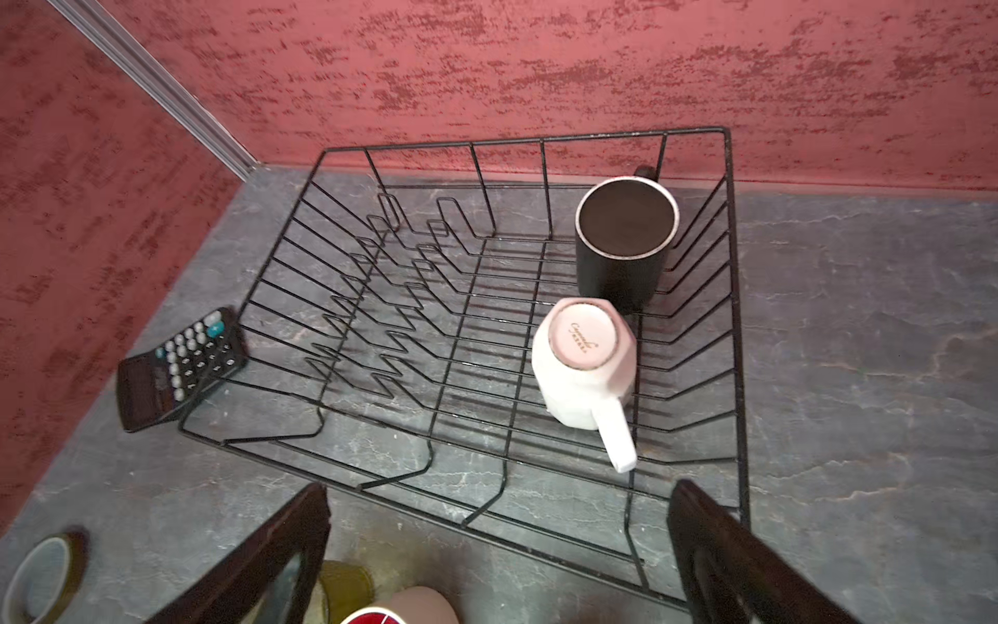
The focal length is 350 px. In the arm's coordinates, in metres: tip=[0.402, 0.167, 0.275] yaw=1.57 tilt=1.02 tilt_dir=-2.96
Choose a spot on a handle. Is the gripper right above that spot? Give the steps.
Handle: pixel (608, 410)
Going straight down, the gripper lands at: (572, 514)
Offset right in the image ≈ 0.041 m
Offset up in the image ≈ 0.058 m
Image right, in the arm's axes = (cos(yaw), sin(yaw)) = (cos(1.57), sin(1.57)) = (0.001, 1.000)
Image up, in the arm's axes = (-sin(yaw), cos(yaw)) = (-1.000, 0.001)
Move = offset right × image right + offset up × image up = 0.041 × (0.001, 1.000) + 0.058 × (-1.000, 0.001) = (-0.058, 0.041) m
New position = tip + move = (0.402, 0.167) + (-0.058, 0.041) = (0.344, 0.208) m
Distance to move = √((-0.058)² + 0.041²) = 0.071 m
Lined up (within 0.02 m)? 0.071 ≥ 0.02, so no
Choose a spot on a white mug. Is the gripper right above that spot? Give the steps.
White mug: pixel (583, 354)
Going straight down, the gripper lands at: (572, 514)
Offset right in the image ≈ 0.030 m
Offset up in the image ≈ 0.085 m
Image right, in the arm's axes = (cos(yaw), sin(yaw)) = (cos(1.57), sin(1.57)) = (0.001, 1.000)
Image up, in the arm's axes = (-sin(yaw), cos(yaw)) = (-1.000, 0.001)
Move = offset right × image right + offset up × image up = 0.030 × (0.001, 1.000) + 0.085 × (-1.000, 0.001) = (-0.085, 0.030) m
New position = tip + move = (0.402, 0.167) + (-0.085, 0.030) = (0.317, 0.197) m
Distance to move = √((-0.085)² + 0.030²) = 0.090 m
Lined up (within 0.02 m)? 0.090 ≥ 0.02, so no
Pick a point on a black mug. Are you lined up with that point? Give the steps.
Black mug: pixel (629, 211)
Going straight down, the gripper lands at: (572, 514)
Offset right in the image ≈ 0.082 m
Offset up in the image ≈ 0.204 m
Image right, in the arm's axes = (cos(yaw), sin(yaw)) = (cos(1.57), sin(1.57)) = (0.001, 1.000)
Image up, in the arm's axes = (-sin(yaw), cos(yaw)) = (-1.000, 0.001)
Move = offset right × image right + offset up × image up = 0.082 × (0.001, 1.000) + 0.204 × (-1.000, 0.001) = (-0.204, 0.082) m
New position = tip + move = (0.402, 0.167) + (-0.204, 0.082) = (0.198, 0.249) m
Distance to move = √((-0.204)² + 0.082²) = 0.220 m
Lined up (within 0.02 m)? 0.220 ≥ 0.02, so no
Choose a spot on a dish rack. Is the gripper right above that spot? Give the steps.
Dish rack: pixel (382, 397)
Going straight down, the gripper lands at: (572, 514)
Offset right in the image ≈ -0.201 m
Offset up in the image ≈ 0.113 m
Image right, in the arm's axes = (cos(yaw), sin(yaw)) = (cos(1.57), sin(1.57)) = (0.001, 1.000)
Image up, in the arm's axes = (-sin(yaw), cos(yaw)) = (-1.000, 0.001)
Move = offset right × image right + offset up × image up = -0.201 × (0.001, 1.000) + 0.113 × (-1.000, 0.001) = (-0.113, -0.201) m
New position = tip + move = (0.402, 0.167) + (-0.113, -0.201) = (0.289, -0.034) m
Distance to move = √((-0.113)² + (-0.201)²) = 0.231 m
Lined up (within 0.02 m)? 0.231 ≥ 0.02, so no
